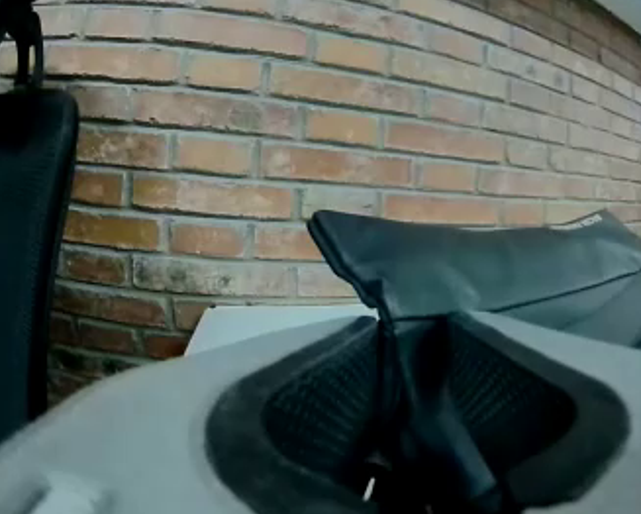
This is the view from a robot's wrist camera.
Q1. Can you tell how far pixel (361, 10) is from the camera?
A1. roughly 0.345 m

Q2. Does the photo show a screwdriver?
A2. nope

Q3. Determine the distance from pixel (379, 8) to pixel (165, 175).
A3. roughly 0.399 m

